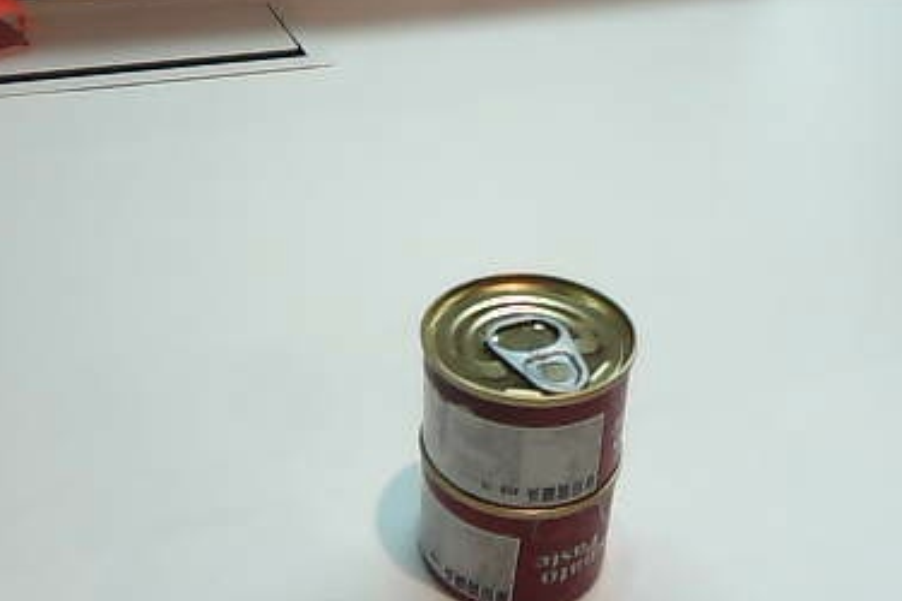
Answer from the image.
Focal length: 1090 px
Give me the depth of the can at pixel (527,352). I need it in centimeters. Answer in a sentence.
The camera sees the can at pixel (527,352) at a depth of 26.6 centimeters.
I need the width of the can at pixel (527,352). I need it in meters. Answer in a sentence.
The real-world width of the can at pixel (527,352) is close to 0.047 meters.
